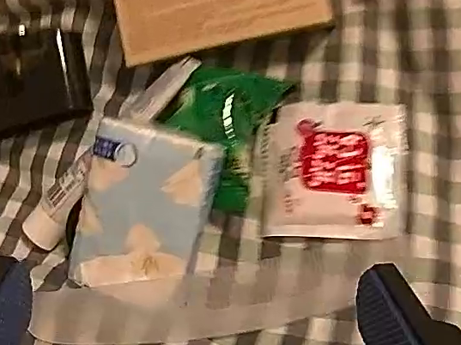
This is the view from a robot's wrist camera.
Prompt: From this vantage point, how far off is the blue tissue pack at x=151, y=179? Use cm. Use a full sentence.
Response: The distance from the camera to the blue tissue pack at x=151, y=179 is 20.7 centimetres.

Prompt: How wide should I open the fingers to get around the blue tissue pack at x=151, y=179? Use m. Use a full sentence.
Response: The estimated width of the blue tissue pack at x=151, y=179 is 0.050 metres.

